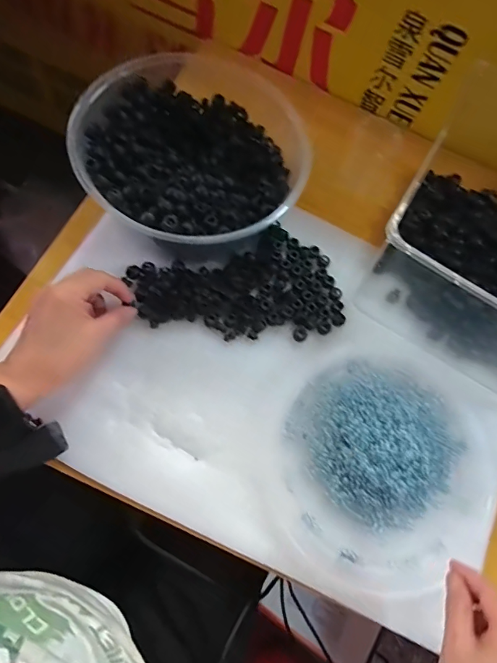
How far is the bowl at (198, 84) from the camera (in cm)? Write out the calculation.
Edges: (66, 151), (312, 153)
True size ≈ 28.6 cm
Size in pixels = sqrt((312 - 66)^2 + (153 - 151)^2) = 246 px
Focal length ≈ 410 px
Depth = focal length * true size / size in pixels = 410 * 28.6 / 246 = 47.7 cm
